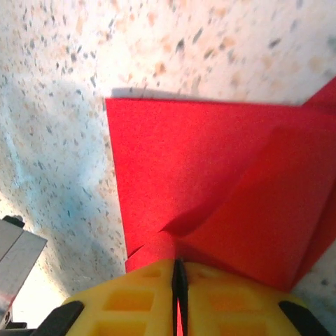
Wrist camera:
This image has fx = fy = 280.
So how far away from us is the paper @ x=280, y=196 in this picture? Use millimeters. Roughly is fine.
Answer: 58 mm
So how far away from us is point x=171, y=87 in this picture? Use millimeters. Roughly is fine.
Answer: 73 mm
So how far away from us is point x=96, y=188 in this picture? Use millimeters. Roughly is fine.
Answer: 114 mm
